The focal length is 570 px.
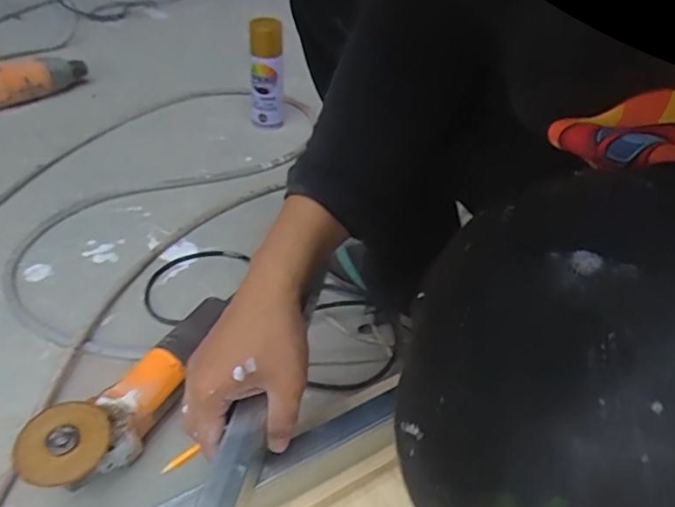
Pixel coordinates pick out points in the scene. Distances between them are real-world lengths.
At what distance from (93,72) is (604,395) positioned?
131.1cm

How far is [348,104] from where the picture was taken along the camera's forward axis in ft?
1.49

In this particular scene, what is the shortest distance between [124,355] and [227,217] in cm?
29.3

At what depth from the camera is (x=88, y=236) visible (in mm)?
858

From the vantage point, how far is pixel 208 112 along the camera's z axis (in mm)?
1338

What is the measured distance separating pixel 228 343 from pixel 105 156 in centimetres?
76.9

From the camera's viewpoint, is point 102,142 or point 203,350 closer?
point 203,350

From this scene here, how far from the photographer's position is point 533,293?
0.13 meters

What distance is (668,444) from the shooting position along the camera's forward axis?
117mm

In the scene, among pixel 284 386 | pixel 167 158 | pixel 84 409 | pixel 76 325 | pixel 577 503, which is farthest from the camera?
pixel 167 158

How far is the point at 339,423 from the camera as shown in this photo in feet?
1.54

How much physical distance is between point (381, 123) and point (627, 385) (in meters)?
0.37

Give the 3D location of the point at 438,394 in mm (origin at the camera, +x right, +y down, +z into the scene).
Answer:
(27, 38, 153)

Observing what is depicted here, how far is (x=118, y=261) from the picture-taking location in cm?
83.9

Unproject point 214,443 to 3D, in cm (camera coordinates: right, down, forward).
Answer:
(-9.1, 14.1, 42.1)

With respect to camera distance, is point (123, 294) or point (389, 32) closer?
point (389, 32)

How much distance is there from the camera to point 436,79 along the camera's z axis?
0.47m

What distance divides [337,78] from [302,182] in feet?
0.29

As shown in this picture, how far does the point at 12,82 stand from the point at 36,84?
0.09m

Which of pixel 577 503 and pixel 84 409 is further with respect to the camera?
pixel 84 409

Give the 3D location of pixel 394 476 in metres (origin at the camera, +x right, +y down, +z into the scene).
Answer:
(0.051, 0.201, 0.511)

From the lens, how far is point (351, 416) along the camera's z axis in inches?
18.67

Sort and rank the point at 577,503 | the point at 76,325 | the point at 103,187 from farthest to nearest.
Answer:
the point at 103,187
the point at 76,325
the point at 577,503
